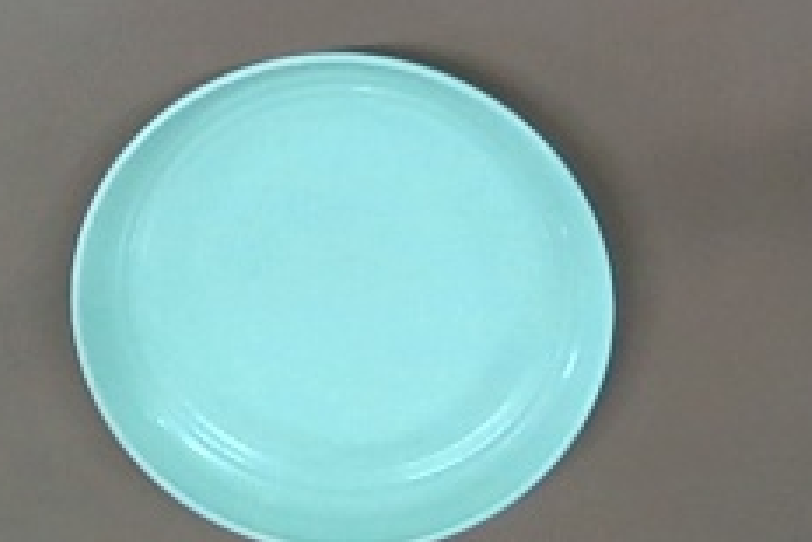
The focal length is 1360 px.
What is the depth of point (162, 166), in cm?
49.7
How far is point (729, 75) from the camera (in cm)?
49.5
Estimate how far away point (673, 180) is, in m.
0.51
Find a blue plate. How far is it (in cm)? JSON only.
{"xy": [348, 298], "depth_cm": 51.7}
